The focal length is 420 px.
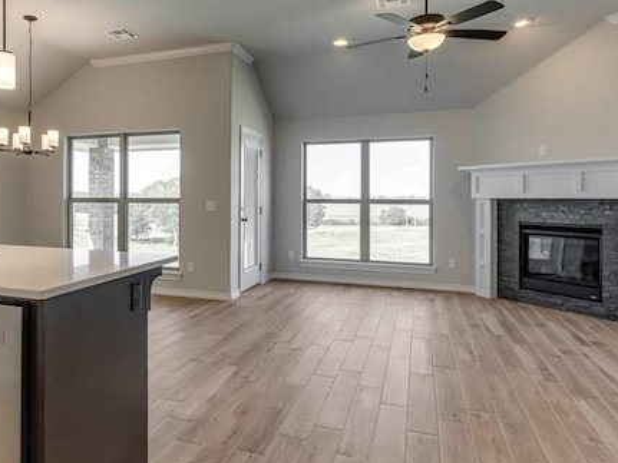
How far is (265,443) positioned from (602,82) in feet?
16.8

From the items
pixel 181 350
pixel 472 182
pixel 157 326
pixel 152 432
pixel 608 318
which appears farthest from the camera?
pixel 472 182

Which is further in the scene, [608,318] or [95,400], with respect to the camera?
[608,318]

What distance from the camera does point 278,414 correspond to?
102 inches

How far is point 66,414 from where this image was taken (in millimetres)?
1424

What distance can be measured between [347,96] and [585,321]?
3.95m

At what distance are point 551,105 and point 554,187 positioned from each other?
1021mm

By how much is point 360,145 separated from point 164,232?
3317 mm

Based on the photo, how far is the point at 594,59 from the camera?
499cm

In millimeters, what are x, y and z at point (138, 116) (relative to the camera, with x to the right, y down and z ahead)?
(-2390, -1602, 5534)

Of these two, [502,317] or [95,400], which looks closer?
[95,400]

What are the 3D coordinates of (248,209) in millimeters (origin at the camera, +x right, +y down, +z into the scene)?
(-888, -317, 5966)

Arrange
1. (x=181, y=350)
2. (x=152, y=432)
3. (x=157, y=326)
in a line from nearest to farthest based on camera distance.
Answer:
(x=152, y=432) < (x=181, y=350) < (x=157, y=326)

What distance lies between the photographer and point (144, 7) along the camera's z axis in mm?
3990

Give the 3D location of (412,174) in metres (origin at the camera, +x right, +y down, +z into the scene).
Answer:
(1.51, -0.89, 6.61)

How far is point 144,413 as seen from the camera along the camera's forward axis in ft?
6.24

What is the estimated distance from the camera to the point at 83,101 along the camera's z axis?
18.8 feet

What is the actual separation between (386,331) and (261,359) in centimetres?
144

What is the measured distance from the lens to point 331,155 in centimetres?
688

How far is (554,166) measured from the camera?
520 cm

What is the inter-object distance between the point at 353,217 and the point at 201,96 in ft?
9.87

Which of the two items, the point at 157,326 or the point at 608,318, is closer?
the point at 157,326

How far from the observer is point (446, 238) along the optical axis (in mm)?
6425
